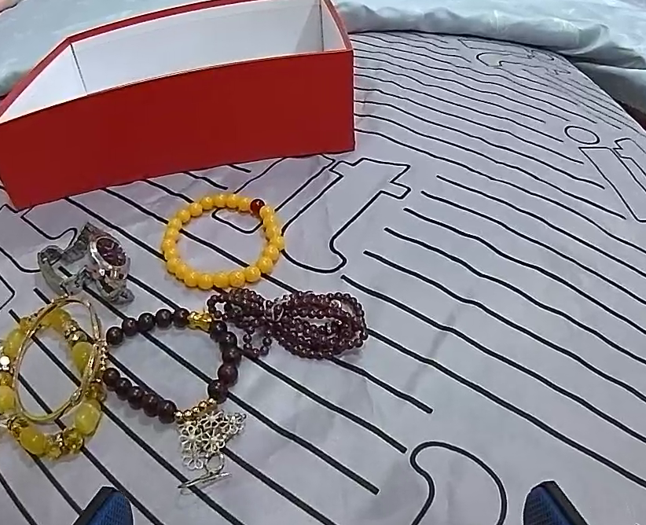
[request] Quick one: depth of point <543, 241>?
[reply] Roughly 23.0 centimetres.
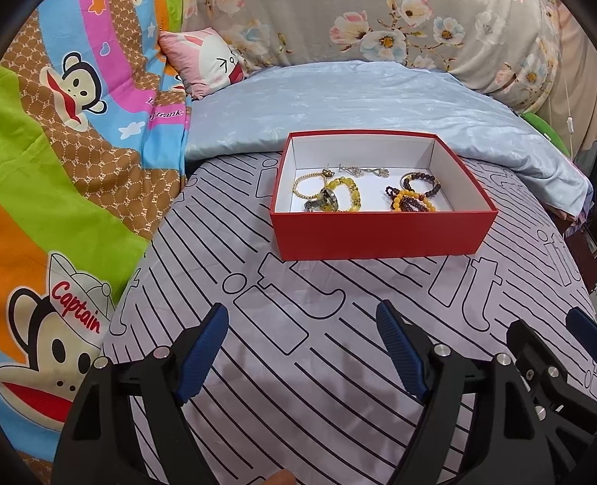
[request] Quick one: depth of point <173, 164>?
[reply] Roughly 38.3 centimetres.
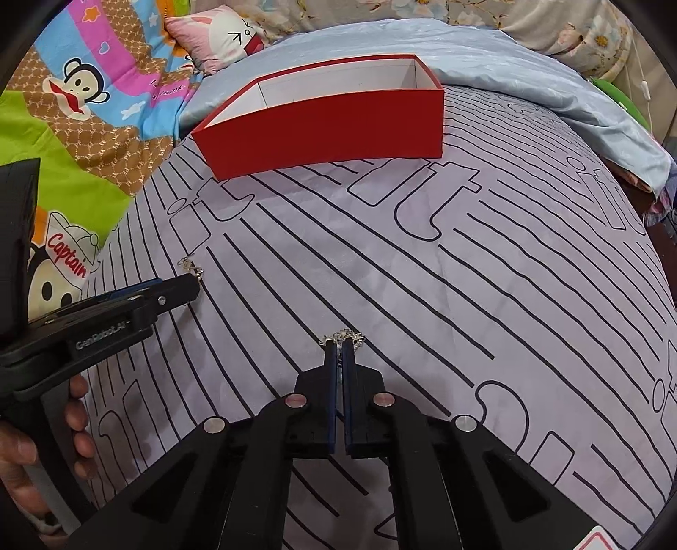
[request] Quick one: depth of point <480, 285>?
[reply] Roughly 13.6 centimetres.
